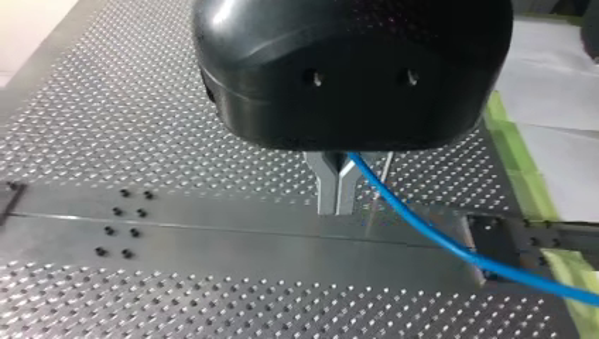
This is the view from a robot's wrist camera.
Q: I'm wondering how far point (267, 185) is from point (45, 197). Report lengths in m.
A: 0.28 m.
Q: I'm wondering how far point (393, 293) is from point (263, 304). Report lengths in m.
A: 0.15 m.
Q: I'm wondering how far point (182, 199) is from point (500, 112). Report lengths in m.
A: 0.55 m.
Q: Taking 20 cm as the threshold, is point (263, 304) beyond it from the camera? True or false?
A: True.
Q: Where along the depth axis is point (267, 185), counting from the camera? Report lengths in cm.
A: 59 cm.
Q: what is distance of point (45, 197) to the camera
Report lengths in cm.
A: 54 cm.
